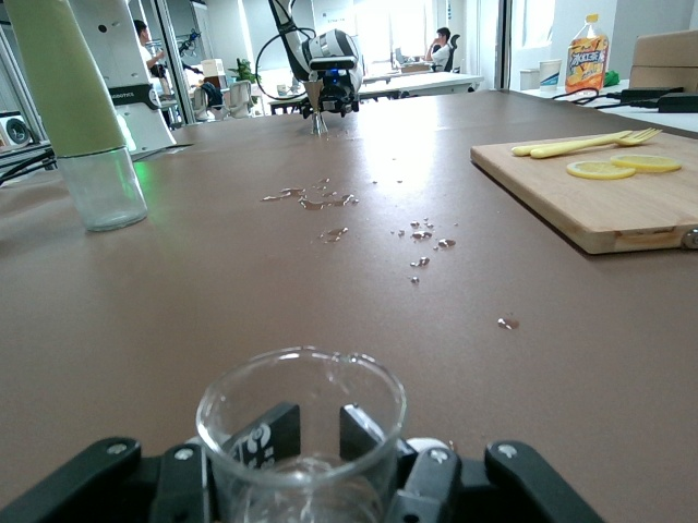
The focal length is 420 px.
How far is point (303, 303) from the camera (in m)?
0.274
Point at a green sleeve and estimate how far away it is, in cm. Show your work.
Location: (71, 108)
Endpoints: (29, 85), (93, 62)
Size in the image = √((93 - 29)² + (85 - 62)²) = 68 px
Real size ≈ 6.4 cm
Distance = focal length · real size / size in the image = 420 · 6.4 / 68 = 39.5 cm
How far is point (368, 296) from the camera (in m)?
0.273
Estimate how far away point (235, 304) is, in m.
0.283
